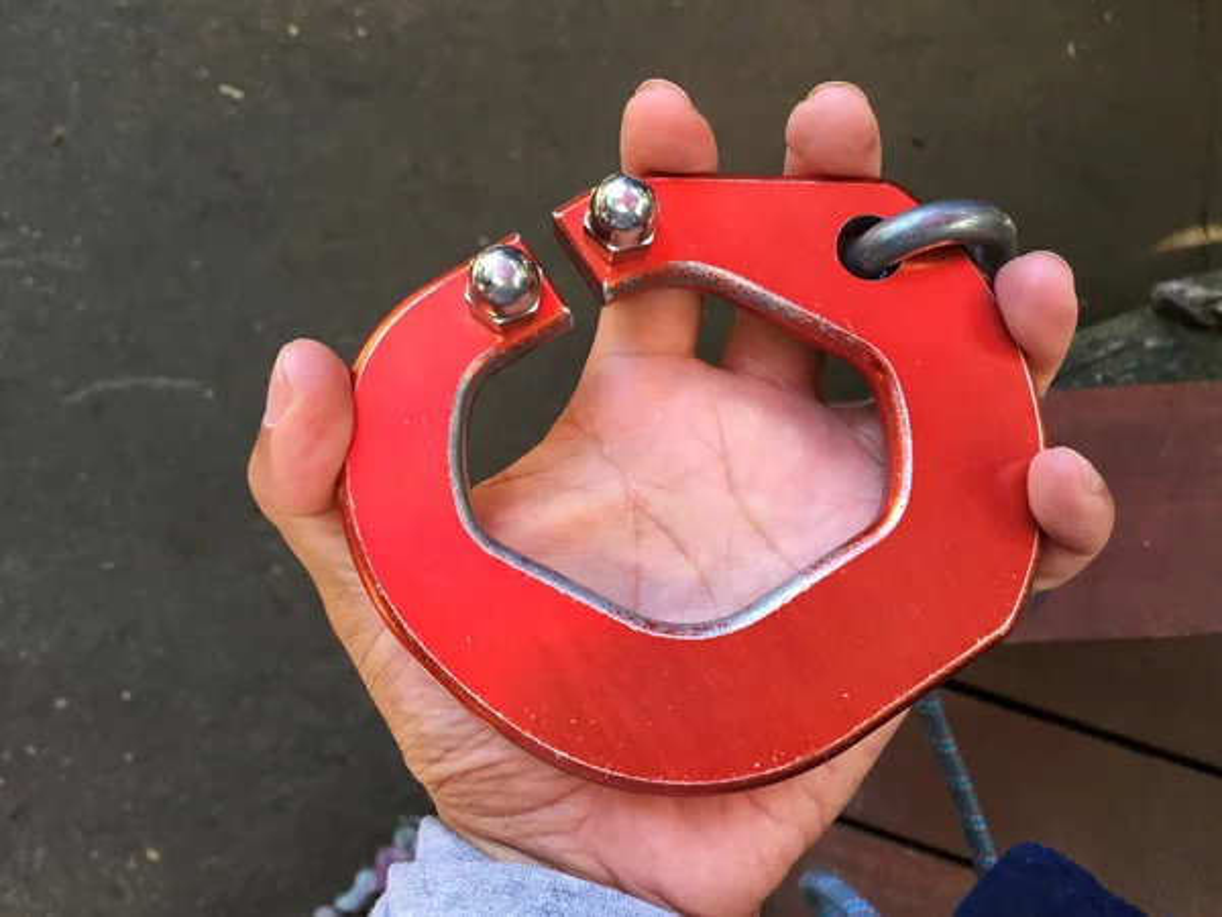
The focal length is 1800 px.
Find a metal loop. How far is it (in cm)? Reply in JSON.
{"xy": [935, 235], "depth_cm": 32.6}
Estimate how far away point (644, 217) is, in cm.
32.4
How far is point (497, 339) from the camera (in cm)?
32.9
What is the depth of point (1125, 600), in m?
0.42
